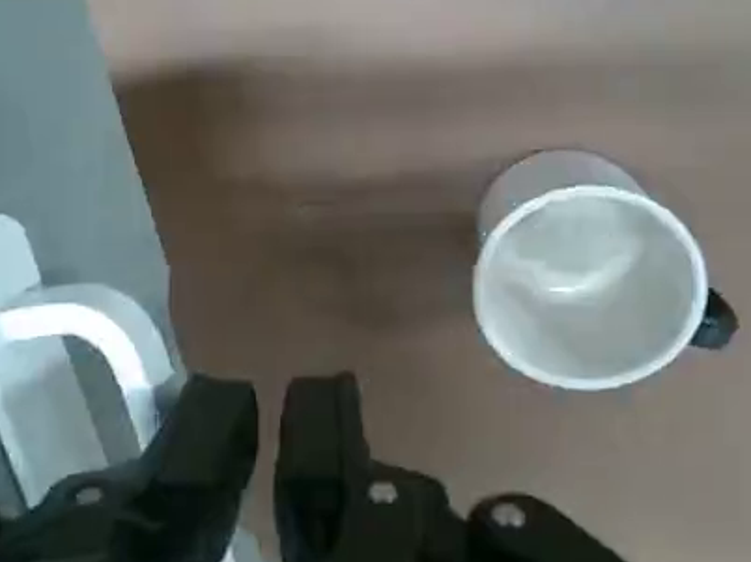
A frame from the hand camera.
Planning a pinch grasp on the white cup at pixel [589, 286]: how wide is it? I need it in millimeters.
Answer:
Around 94 mm across.
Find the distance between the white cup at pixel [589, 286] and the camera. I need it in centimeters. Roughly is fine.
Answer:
I'd say 39 cm.
